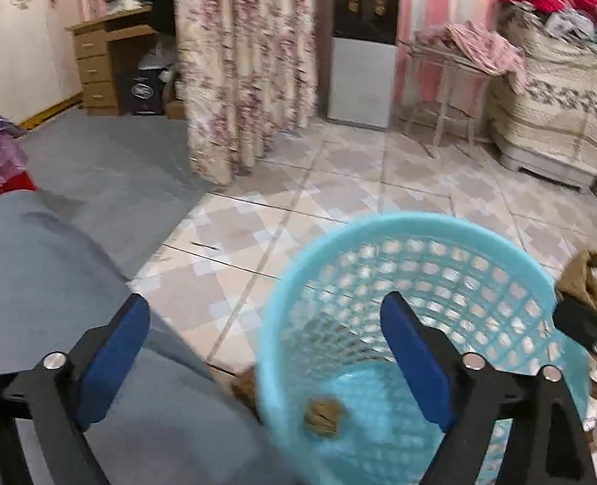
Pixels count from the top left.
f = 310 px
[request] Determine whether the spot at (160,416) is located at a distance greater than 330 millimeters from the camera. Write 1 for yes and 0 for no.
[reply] 0
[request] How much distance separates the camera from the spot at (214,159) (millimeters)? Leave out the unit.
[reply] 1020
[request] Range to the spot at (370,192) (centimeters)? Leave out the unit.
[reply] 119.2
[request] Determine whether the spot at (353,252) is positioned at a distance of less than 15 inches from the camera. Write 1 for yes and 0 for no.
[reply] 1
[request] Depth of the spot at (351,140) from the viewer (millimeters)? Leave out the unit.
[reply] 1545
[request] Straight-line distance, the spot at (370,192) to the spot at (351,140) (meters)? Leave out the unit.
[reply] 0.481
